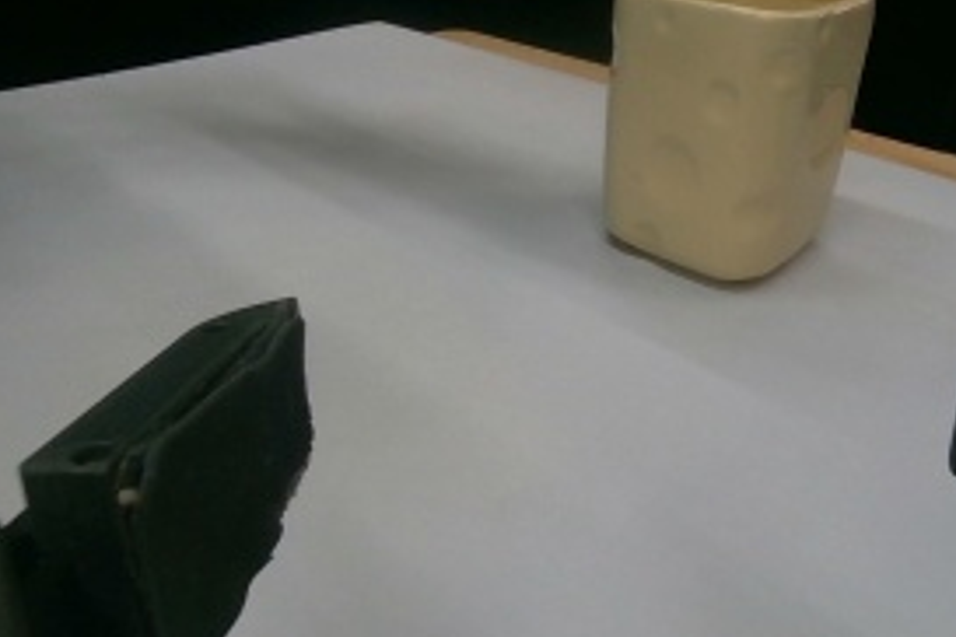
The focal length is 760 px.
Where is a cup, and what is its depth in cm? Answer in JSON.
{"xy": [737, 117], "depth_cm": 27.6}
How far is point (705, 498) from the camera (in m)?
0.22
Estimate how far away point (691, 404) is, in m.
0.25
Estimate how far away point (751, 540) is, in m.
0.21
